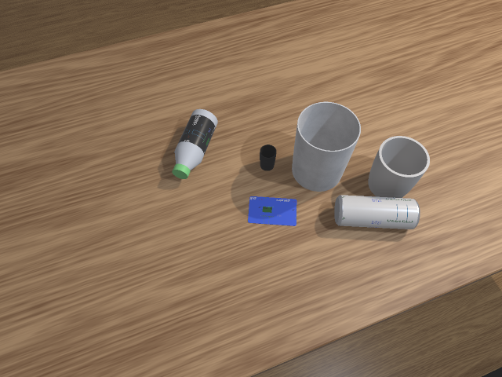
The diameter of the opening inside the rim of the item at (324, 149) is 9.9 cm.
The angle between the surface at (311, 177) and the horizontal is 88°.
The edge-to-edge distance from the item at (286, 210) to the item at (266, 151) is 5.7 cm.
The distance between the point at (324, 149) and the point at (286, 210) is 15.2 cm.
